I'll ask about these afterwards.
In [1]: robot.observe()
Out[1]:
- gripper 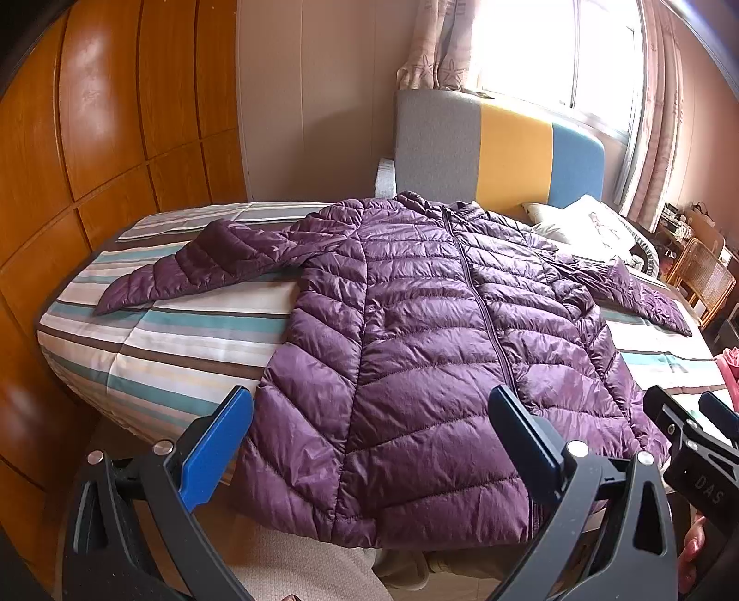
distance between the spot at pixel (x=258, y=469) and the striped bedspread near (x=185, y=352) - 18.6 cm
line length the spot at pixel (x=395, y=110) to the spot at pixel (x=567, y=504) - 135.8 cm
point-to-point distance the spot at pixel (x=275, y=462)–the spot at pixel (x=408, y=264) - 27.2 cm
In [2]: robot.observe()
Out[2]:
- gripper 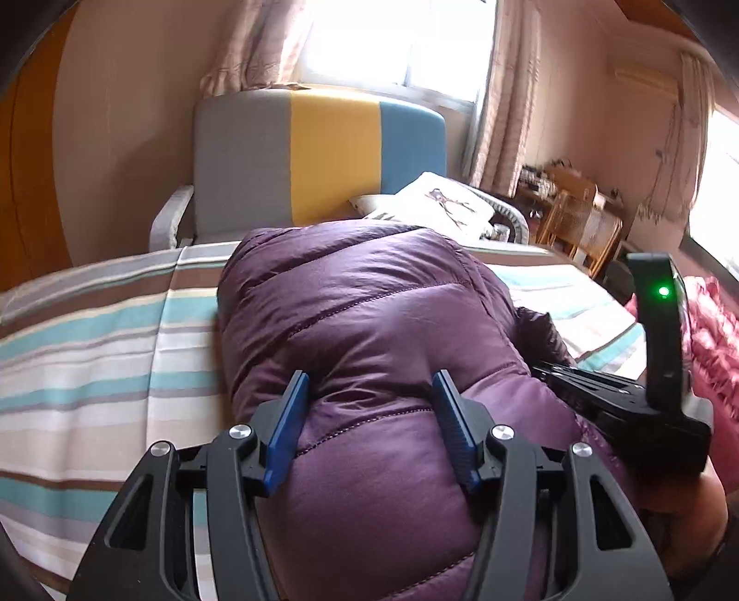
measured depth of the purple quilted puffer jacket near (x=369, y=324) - 13.1 cm
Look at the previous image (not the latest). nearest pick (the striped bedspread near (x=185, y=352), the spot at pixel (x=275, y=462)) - the spot at pixel (x=275, y=462)
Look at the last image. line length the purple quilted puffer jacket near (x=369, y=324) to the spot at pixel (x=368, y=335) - 0.5 cm
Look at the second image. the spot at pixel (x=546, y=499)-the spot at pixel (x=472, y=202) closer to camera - the spot at pixel (x=546, y=499)
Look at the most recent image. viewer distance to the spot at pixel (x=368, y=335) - 12.8 cm
